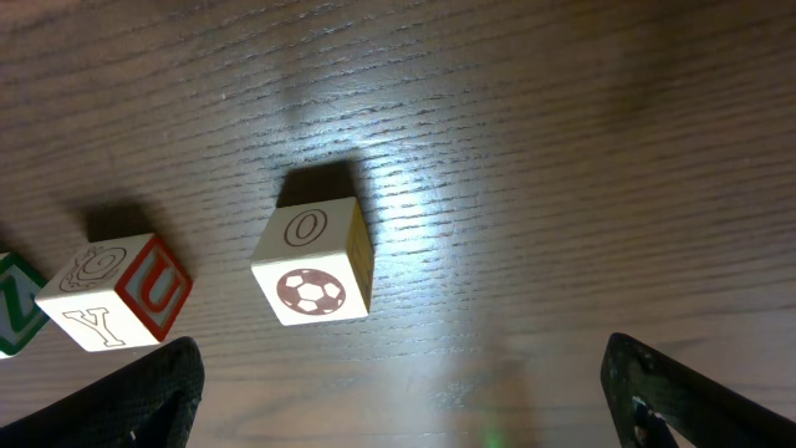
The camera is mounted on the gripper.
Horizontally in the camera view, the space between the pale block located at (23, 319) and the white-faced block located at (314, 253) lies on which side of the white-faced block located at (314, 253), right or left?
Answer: Left
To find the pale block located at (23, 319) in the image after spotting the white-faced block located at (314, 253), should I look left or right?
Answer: Left
